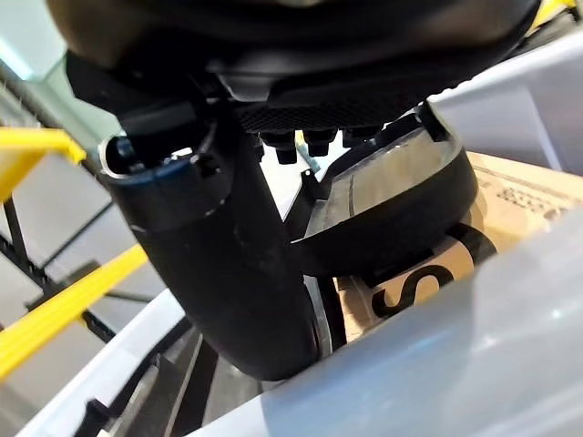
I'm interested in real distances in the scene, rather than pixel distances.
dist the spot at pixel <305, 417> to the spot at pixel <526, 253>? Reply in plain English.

Around 3.9 in.

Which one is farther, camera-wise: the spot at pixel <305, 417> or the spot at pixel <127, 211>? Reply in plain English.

The spot at pixel <305, 417> is deeper.

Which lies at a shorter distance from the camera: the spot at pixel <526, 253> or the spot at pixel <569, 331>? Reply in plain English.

The spot at pixel <569, 331> is nearer.

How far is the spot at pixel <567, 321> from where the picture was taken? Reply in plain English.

It's 3.2 in away.

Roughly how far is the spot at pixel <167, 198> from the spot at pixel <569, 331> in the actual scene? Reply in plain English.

About 4.6 in apart.

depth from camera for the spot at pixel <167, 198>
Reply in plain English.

Roughly 2.3 in.

